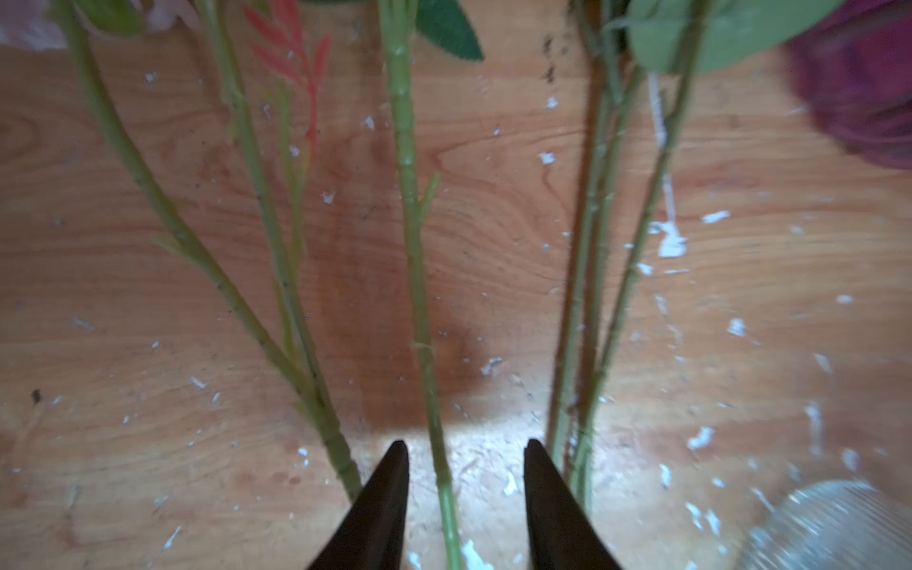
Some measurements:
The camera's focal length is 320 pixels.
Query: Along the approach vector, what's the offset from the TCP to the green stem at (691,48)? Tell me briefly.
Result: That'd be 6.2 cm.
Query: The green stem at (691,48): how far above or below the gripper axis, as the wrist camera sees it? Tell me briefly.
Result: Offset is 10.3 cm up.
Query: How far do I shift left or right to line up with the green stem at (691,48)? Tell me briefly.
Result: Roughly 7.6 cm right.
